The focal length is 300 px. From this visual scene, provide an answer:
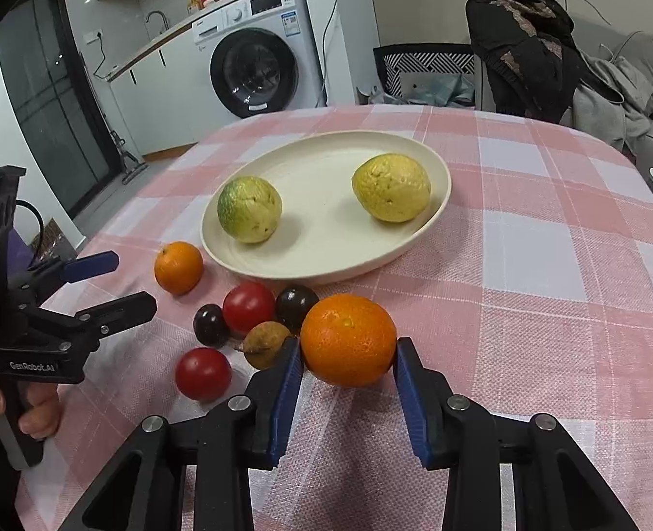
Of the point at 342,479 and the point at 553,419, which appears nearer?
the point at 553,419

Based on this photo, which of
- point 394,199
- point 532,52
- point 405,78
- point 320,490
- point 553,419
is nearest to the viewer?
point 553,419

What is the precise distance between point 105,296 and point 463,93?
1668mm

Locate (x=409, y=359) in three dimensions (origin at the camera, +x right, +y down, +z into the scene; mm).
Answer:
(28, 32, 96)

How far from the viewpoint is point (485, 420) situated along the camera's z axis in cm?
6.2

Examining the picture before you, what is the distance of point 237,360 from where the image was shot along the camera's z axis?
0.520 ft

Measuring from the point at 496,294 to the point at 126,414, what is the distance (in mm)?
242

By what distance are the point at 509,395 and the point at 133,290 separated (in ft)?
0.94

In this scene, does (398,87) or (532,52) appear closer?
(532,52)

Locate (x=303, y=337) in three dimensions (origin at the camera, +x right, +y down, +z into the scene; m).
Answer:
(-0.009, 0.028, 0.115)

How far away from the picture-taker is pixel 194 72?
128.0 cm

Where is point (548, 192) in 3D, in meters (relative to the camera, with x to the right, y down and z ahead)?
(0.190, -0.065, 0.199)

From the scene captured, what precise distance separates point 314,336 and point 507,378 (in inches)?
3.75

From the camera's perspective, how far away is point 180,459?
0.201 feet

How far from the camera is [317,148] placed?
0.29 m

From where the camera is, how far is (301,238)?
21.4 cm

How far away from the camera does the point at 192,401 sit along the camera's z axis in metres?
0.14

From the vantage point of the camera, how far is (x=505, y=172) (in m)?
0.23

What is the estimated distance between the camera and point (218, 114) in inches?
57.51

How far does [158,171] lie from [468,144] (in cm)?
214.4

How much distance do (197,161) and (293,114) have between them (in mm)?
174

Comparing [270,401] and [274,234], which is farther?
[274,234]

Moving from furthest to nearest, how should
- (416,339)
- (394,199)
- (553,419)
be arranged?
(394,199) > (416,339) > (553,419)
